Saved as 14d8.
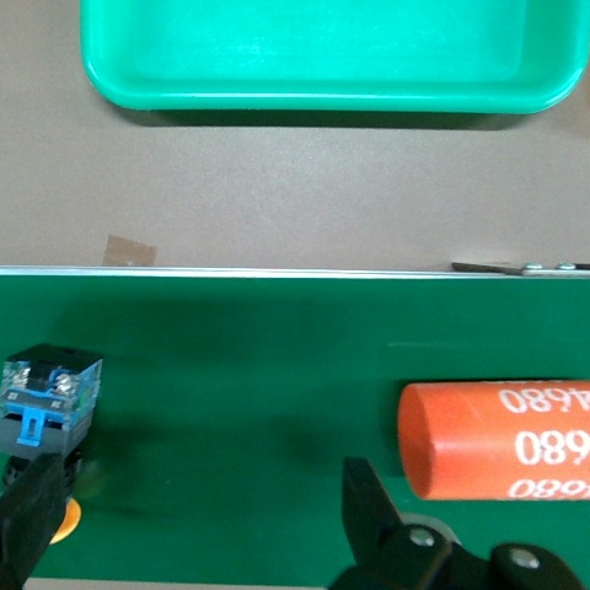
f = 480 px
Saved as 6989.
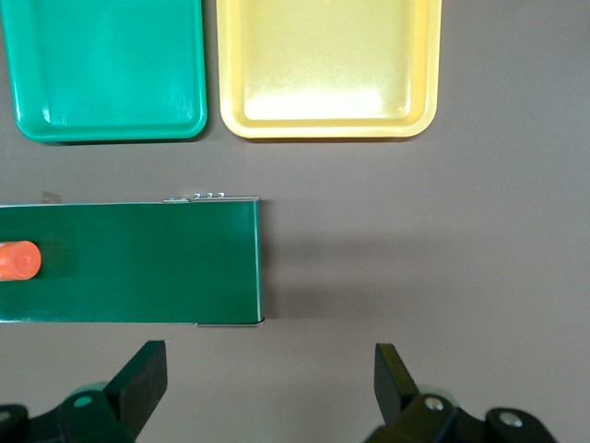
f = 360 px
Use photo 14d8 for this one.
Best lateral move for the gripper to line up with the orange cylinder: right.
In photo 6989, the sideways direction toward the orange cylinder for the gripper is left.
